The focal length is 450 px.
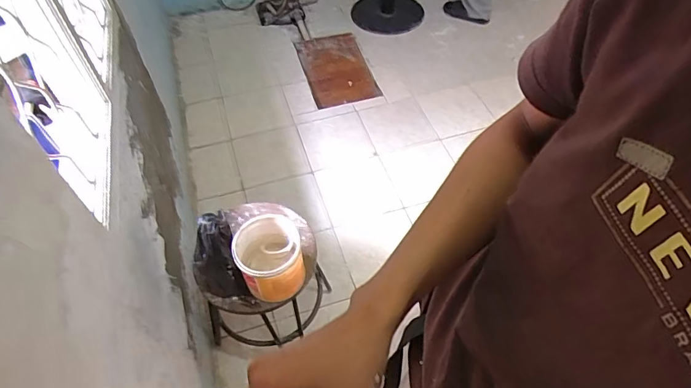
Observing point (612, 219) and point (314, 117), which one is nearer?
point (612, 219)

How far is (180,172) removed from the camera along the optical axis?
183.7 cm

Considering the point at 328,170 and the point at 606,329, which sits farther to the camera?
the point at 328,170

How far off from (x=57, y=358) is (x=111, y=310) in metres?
0.18

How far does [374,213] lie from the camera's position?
1852mm

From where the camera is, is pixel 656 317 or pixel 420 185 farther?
pixel 420 185

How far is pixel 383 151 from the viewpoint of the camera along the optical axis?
6.619 ft

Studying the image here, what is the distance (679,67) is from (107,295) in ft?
2.85

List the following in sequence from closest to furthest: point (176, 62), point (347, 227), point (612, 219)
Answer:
point (612, 219)
point (347, 227)
point (176, 62)

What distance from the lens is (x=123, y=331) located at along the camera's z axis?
2.750 ft

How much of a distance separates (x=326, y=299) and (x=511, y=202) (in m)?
1.33

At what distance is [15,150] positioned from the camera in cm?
64.1

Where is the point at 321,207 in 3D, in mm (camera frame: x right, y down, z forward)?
(-99, 55, 1891)

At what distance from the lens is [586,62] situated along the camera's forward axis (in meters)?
0.27

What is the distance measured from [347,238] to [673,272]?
63.12 inches

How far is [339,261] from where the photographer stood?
67.27 inches

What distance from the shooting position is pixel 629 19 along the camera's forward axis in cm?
21.8

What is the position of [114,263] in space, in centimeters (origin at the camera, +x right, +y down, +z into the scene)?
(-44.8, 13.5, 87.6)

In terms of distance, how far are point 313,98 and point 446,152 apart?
0.71 metres

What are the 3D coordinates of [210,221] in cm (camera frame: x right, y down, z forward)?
(-30.0, 6.2, 100.7)

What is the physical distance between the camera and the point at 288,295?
1.12 metres

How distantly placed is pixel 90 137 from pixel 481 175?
37.05 inches

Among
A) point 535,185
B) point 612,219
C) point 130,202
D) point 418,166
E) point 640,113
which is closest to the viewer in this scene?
point 640,113
